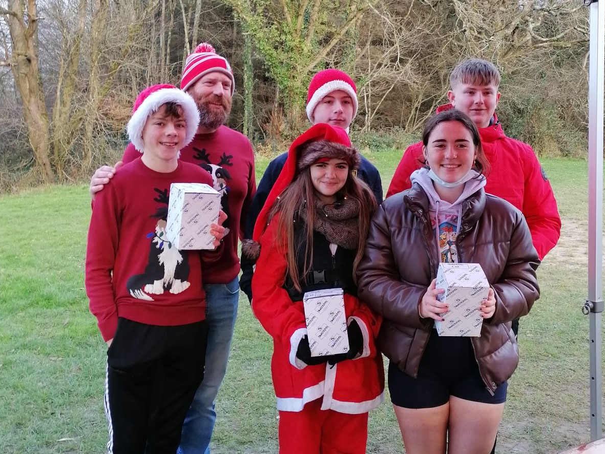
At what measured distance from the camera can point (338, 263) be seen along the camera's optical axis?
2.06 meters

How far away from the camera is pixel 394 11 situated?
17.7m

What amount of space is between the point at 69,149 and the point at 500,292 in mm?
13617

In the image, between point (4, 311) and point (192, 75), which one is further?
point (4, 311)

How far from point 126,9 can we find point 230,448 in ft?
41.8

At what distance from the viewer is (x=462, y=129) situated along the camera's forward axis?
1.93 m

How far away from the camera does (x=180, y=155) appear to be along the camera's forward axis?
232cm

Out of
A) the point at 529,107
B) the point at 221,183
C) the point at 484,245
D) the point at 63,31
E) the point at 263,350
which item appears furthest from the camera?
the point at 529,107

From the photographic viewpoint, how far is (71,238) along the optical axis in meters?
7.79

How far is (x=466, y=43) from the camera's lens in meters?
15.9

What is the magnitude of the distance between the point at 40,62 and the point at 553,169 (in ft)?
44.5

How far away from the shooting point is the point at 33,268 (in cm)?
634

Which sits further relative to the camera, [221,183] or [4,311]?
[4,311]

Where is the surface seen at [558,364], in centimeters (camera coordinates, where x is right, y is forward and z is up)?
(198, 406, -106)

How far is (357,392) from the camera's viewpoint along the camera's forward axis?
6.54 ft

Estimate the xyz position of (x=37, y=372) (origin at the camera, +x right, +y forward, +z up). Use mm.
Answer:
(-1962, 3890, -1078)

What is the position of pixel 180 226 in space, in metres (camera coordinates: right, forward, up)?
(-0.43, 1.84, 0.00)

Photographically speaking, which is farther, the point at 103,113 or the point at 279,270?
the point at 103,113

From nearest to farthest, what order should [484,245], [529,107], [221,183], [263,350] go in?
[484,245]
[221,183]
[263,350]
[529,107]

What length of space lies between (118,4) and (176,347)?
13401mm

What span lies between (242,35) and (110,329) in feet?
54.6

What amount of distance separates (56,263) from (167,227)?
535cm

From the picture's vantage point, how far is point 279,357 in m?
2.07
